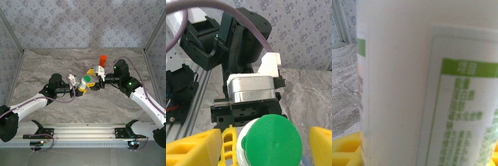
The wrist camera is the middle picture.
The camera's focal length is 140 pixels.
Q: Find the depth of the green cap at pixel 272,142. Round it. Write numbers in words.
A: nine centimetres
